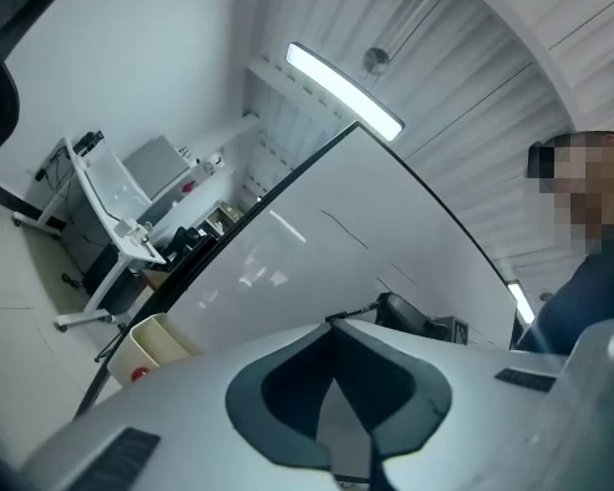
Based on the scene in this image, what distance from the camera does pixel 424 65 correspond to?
935 mm

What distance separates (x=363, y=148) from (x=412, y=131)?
1.532 metres

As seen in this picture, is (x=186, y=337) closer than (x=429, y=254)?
Yes

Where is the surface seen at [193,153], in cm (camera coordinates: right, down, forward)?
(-155.3, -116.8, 218.7)

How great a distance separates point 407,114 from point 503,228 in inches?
70.64

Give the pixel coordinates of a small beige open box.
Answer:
(167, 342)

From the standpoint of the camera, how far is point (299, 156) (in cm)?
277.2

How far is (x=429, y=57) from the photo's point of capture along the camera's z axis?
861 mm

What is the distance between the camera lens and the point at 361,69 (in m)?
1.281

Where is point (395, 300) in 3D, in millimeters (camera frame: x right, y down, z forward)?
(151, 100, 303)

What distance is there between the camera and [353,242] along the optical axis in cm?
46.0

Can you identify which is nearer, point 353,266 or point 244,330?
point 244,330

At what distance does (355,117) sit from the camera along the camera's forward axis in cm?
175.8

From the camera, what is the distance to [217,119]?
2.236m

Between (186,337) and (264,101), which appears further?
(264,101)

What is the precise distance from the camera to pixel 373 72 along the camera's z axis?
39.91 inches

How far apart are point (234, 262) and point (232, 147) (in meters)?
2.890

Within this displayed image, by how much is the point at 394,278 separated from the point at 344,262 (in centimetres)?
15.2
